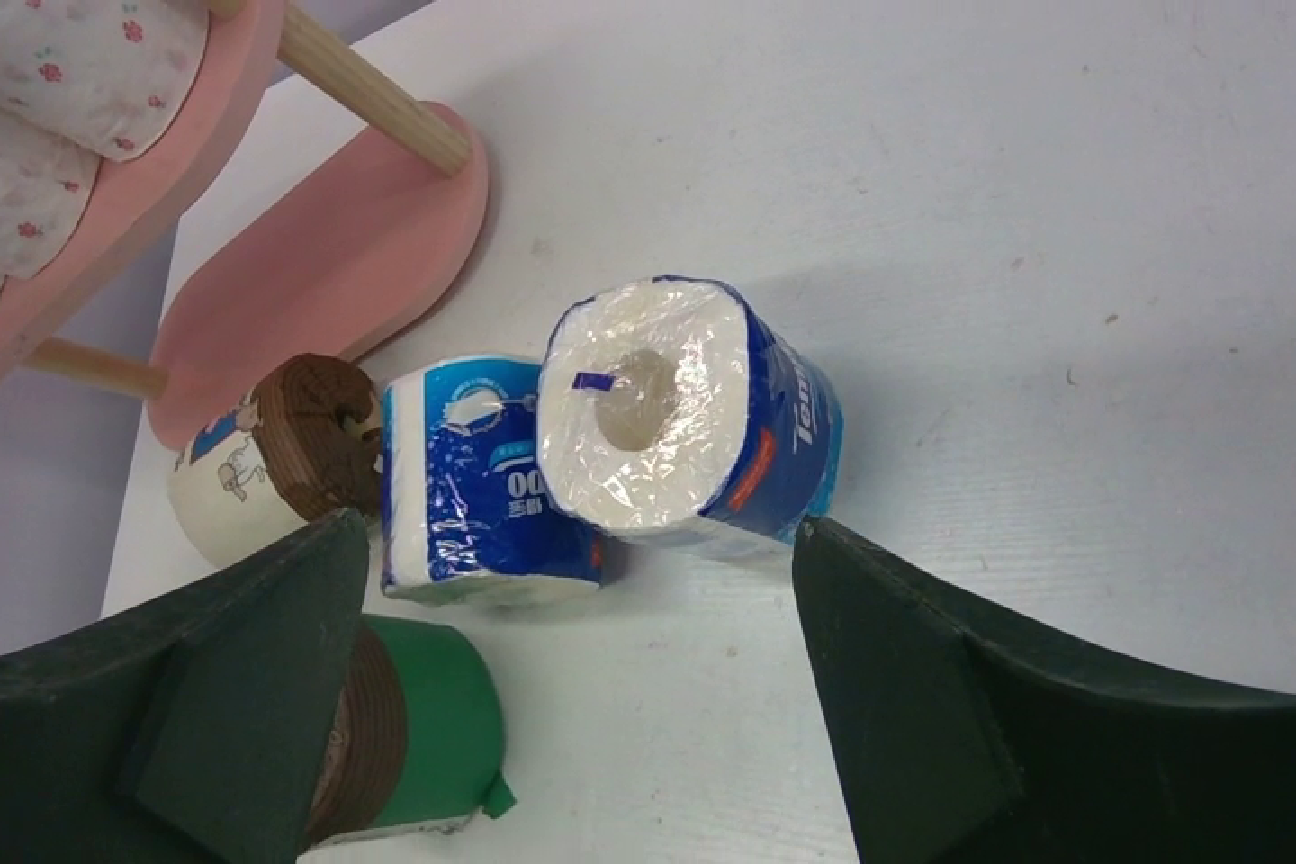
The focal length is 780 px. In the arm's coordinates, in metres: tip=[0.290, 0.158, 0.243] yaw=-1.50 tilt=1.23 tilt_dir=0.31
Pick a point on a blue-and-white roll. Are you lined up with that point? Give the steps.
Blue-and-white roll: pixel (686, 409)
Going straight down, the gripper lands at: (891, 603)
Error right in the image ≈ -0.041 m
Error up in the image ≈ 0.066 m
Image right, in the arm's axes = (cos(yaw), sin(yaw)) = (cos(-1.50), sin(-1.50)) = (0.071, -0.997)
Image up, in the arm's axes = (-sin(yaw), cos(yaw)) = (0.997, 0.071)
Move = error right * image right + error up * image up = -0.041 * (0.071, -0.997) + 0.066 * (0.997, 0.071) = (0.063, 0.046) m
New position = tip + move = (0.290, 0.158) + (0.063, 0.046) = (0.353, 0.204) m
Length of the move = sqrt(0.063^2 + 0.046^2) = 0.078 m
Lined up (within 0.02 m)? 0.078 >= 0.02, so no
